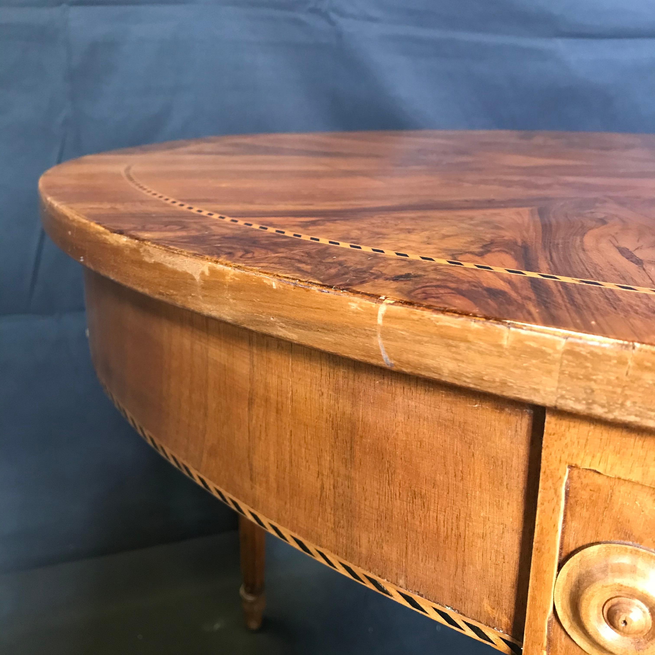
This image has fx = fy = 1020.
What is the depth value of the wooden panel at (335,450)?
Its depth is about 55.8 centimetres.
